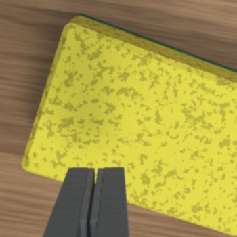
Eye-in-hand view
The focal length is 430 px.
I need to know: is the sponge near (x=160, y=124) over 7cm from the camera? Yep
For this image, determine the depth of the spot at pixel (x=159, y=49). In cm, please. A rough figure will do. I'd estimate 17cm.
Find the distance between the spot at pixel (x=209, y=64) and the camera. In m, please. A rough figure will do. Around 0.17m.
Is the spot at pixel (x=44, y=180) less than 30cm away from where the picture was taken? Yep
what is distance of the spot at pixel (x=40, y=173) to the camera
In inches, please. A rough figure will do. It's 7in away.
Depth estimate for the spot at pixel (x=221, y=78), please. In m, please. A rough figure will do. Estimated at 0.16m.
